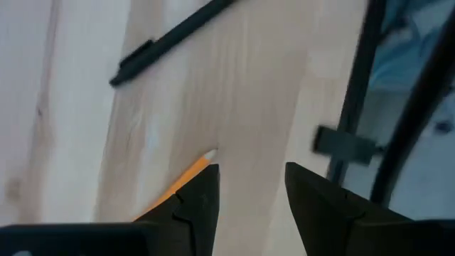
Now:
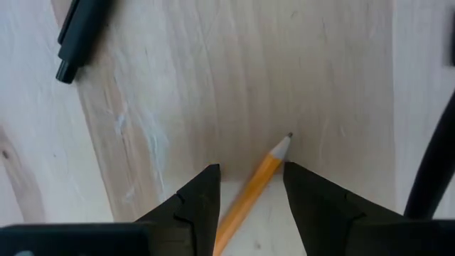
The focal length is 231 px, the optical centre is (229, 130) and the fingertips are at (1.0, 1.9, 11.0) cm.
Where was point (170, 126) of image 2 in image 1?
[163, 133]
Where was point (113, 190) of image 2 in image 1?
[108, 161]
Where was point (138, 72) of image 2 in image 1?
[159, 93]
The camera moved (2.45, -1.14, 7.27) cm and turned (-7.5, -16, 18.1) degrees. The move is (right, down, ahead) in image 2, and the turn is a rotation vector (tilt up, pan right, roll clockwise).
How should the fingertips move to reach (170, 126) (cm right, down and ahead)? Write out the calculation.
Same point in image 1: (163, 133)
Lens distortion: small
Corrected for the turn = (163, 133) rotated by (7.5, 16, -18.1) degrees = (228, 113)
Shift in x = 228 - 170 = 58 px
Pixels from centre = 228 - 229 = -1 px
Depth = (focal length * move right - pixels from centre * move ahead) / shift = (231 * 2.45 - (-1) * 7.27) / 58 = (565.95 - (-7.27)) / 58 = 573.22 / 58 = 9.9 cm
Right of the camera = (x - centre x) * depth / focal length = (170 - 229) * 9.9 / 231 = -2.5 cm
Down from the camera = (y - centre y) * depth / focal length = (126 - 130) * 9.9 / 231 = -0.2 cm
From the fingertips = (right, down, depth) - fingertips = (-2.5, -0.2, 9.9) - (1.0, 1.9, 11.0) = (-3.5, -2.1, -1.1) cm
Would closing now pinch that exact spot? no
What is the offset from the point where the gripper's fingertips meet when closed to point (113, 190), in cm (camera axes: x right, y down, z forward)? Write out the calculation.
Same point in image 1: (108, 161)
Lens distortion: small
Corrected for the turn = (108, 161) rotated by (7.5, 16, -18.1) degrees = (191, 152)
Shift in x = 191 - 113 = 78 px
Pixels from centre = 191 - 229 = -38 px
Depth = (focal length * move right - pixels from centre * move ahead) / shift = (231 * 2.45 - (-38) * 7.27) / 78 = (565.95 - (-276.26)) / 78 = 842.21 / 78 = 10.8 cm
Right of the camera = (x - centre x) * depth / focal length = (113 - 229) * 10.8 / 231 = -5.4 cm
Down from the camera = (y - centre y) * depth / focal length = (190 - 130) * 10.8 / 231 = 2.8 cm
From the fingertips = (right, down, depth) - fingertips = (-5.4, 2.8, 10.8) - (1.0, 1.9, 11.0) = (-6.4, 0.9, -0.2) cm
Would closing now pinch that exact spot? no
